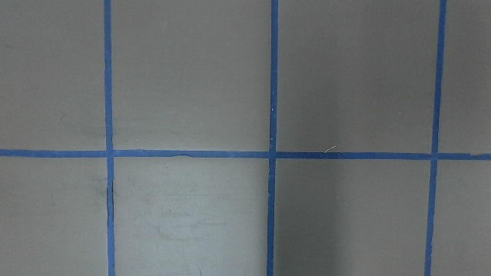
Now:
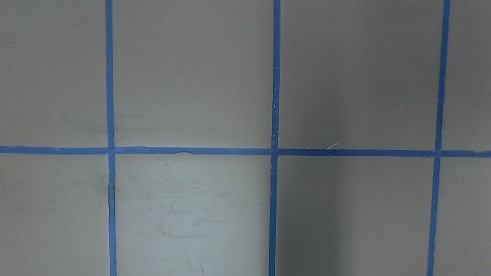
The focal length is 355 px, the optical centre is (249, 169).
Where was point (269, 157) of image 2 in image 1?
[267, 160]
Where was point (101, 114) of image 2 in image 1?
[100, 118]
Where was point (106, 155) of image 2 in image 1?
[105, 158]
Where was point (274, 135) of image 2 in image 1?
[272, 138]
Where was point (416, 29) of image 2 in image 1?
[412, 33]
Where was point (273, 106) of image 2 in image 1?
[271, 109]
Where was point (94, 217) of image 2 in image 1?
[92, 220]
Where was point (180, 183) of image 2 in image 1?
[178, 186]
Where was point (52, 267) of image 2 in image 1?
[51, 270]
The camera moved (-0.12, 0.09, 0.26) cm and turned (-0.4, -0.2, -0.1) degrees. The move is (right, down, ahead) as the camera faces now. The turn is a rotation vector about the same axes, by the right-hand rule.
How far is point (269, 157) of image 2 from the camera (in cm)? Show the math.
Match in image 1: (267, 160)
Lens distortion: small
With the camera's turn undone = (267, 160) rotated by (0.4, 0.2, 0.1) degrees = (268, 158)
Parallax in x = 268 - 269 = -1 px, too small to triangulate
Depth by eye ≈ 52.6 cm
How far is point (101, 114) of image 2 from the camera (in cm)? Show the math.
Match in image 1: (100, 118)
Lens distortion: small
With the camera's turn undone = (100, 118) rotated by (0.4, 0.2, 0.1) degrees = (101, 115)
Parallax in y = 115 - 114 = 1 px, too small to triangulate
Depth by eye ≈ 52.2 cm
